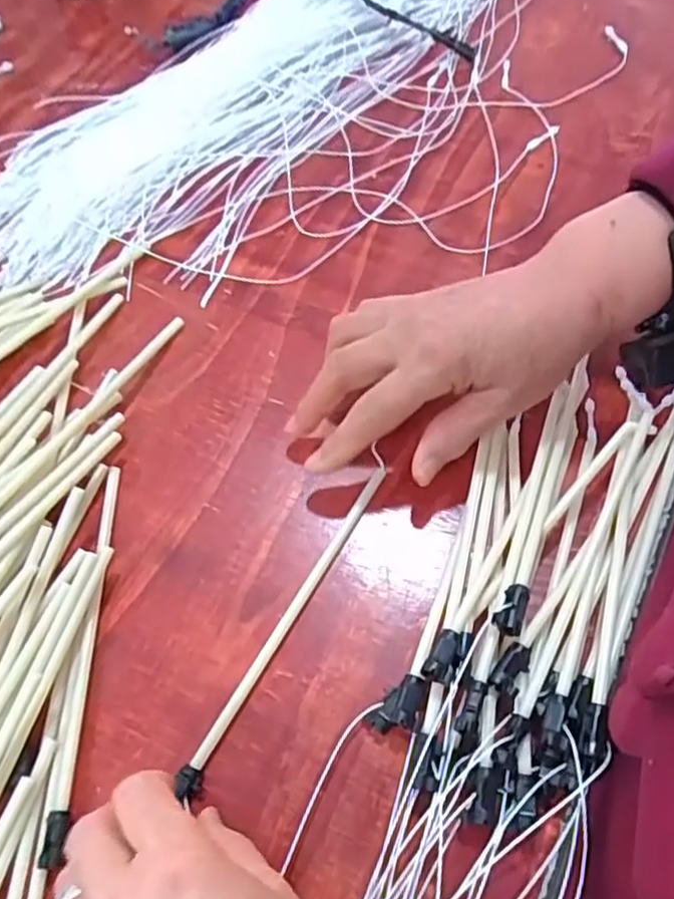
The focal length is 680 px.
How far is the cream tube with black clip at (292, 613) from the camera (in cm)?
34.2
